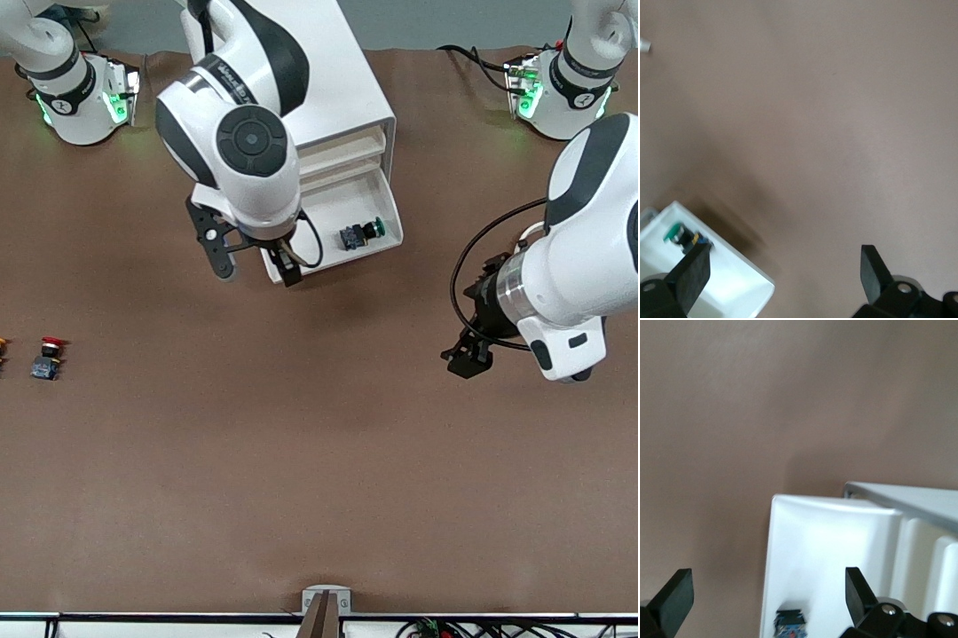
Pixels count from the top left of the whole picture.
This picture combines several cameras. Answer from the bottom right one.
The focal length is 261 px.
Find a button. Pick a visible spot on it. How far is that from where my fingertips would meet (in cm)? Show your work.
Where the fingertips would meet: pixel (768, 572), depth ~ 16.4 cm
Button: pixel (790, 623), depth ~ 29.9 cm
Ahead = object depth - fingertip depth = 29.9 - 16.4 = 13.5 cm
Right of the fingertips ~ 1.6 cm
Down from the fingertips ~ 10.9 cm
Straight-line distance = sqrt(ahead**2 + right**2 + down**2) = sqrt(13.5**2 + 1.6**2 + 10.9**2) = 17.4 cm
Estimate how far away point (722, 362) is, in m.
0.35
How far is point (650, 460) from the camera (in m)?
0.35
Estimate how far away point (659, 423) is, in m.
0.35
